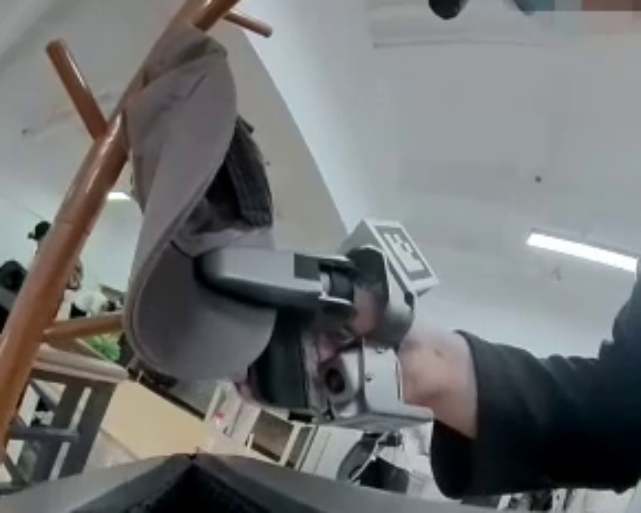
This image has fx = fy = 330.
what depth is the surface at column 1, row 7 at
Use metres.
1.74

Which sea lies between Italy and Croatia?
The Adriatic Sea lies between Italy and Croatia.

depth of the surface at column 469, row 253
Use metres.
4.06

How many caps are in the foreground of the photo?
One

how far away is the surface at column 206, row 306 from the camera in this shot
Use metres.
0.16

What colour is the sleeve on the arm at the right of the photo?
Black

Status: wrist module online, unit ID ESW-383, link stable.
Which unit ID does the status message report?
ESW-383

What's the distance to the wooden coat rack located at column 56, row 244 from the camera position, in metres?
0.17

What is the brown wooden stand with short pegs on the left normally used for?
Hanging hats and coats

